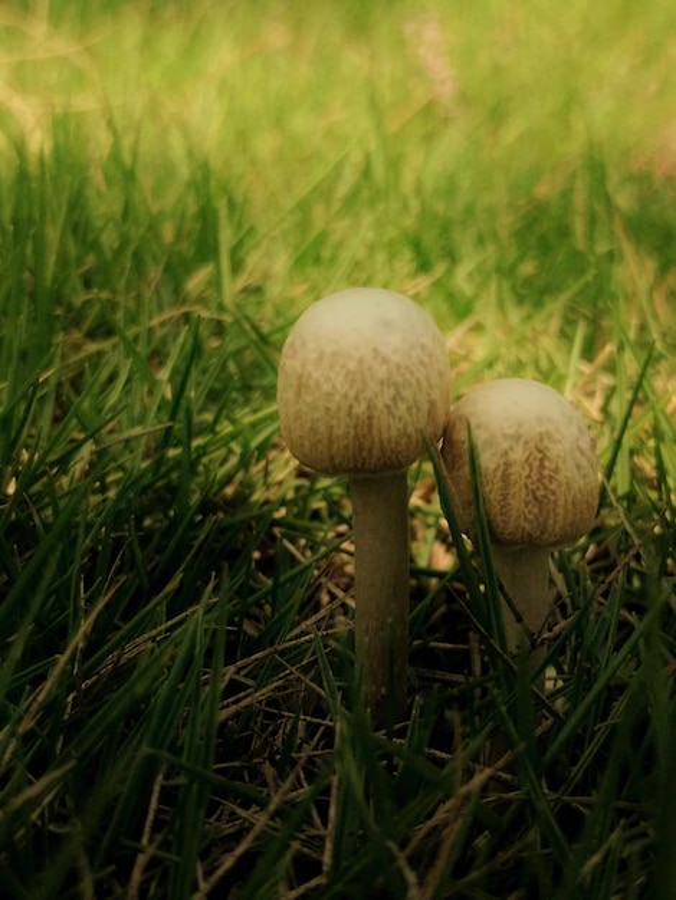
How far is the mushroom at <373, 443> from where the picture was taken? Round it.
around 29 centimeters

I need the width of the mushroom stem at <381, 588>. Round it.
around 1 centimeter

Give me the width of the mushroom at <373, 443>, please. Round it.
around 3 centimeters

